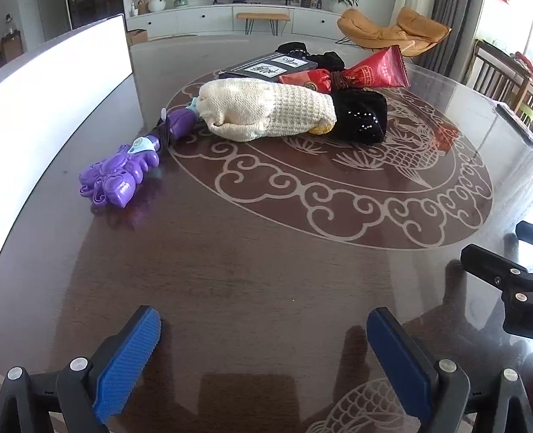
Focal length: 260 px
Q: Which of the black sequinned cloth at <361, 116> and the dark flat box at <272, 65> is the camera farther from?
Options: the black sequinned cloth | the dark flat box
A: the dark flat box
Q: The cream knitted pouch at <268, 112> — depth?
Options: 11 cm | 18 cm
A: 18 cm
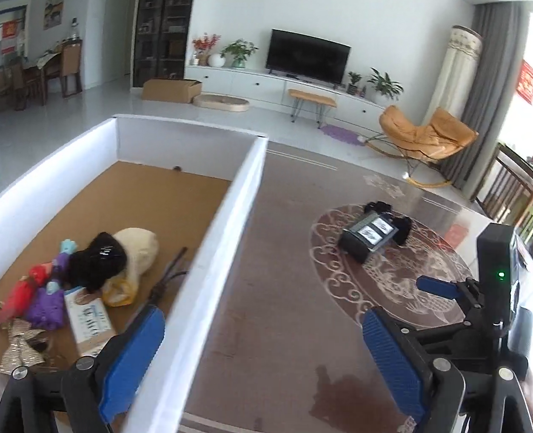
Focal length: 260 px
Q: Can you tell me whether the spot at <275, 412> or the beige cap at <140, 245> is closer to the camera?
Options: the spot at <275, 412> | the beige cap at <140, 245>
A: the spot at <275, 412>
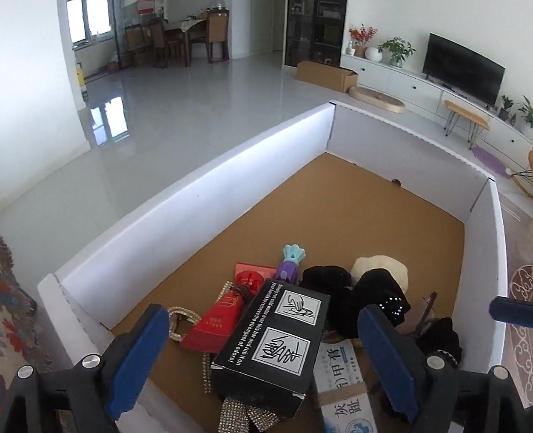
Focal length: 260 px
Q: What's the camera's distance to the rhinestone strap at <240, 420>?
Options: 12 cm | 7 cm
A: 12 cm
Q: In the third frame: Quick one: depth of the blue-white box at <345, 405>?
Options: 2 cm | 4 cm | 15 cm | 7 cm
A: 15 cm
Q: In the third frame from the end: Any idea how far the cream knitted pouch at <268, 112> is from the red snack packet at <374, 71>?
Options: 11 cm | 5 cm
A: 11 cm
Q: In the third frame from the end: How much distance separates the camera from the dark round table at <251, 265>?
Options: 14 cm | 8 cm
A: 14 cm
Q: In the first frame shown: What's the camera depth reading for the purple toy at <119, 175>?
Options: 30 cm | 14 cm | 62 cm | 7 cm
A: 14 cm
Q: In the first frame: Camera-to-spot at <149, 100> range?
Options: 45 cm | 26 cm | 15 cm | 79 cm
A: 26 cm
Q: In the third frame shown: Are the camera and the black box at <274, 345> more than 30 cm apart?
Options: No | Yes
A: No
